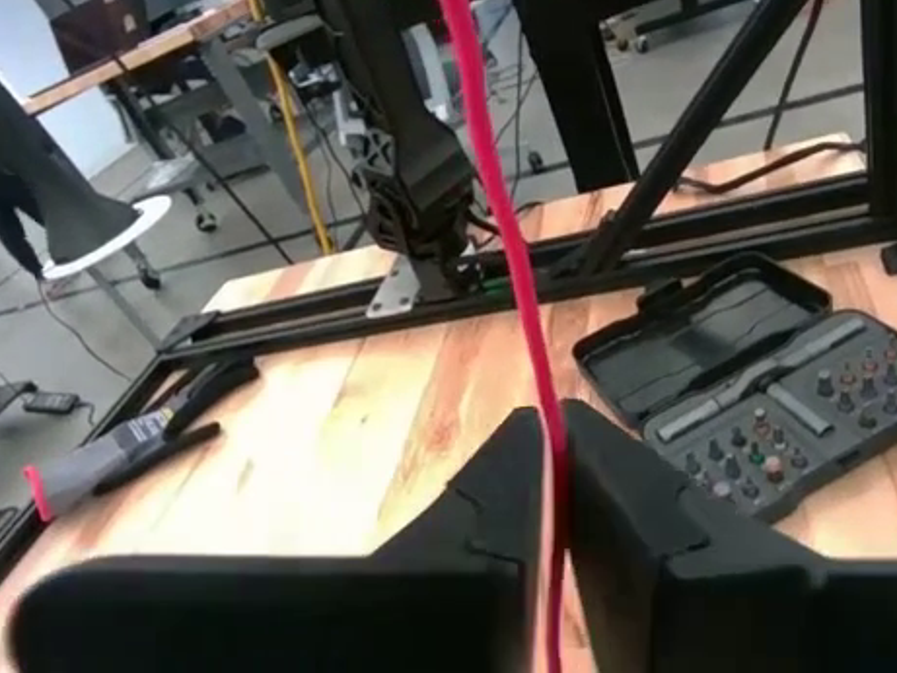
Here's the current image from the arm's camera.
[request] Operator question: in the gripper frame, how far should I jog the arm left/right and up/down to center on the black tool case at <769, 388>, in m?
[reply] Move the gripper 0.15 m to the right and 0.10 m down.
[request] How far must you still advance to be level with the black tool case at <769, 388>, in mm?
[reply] The black tool case at <769, 388>: 236 mm.
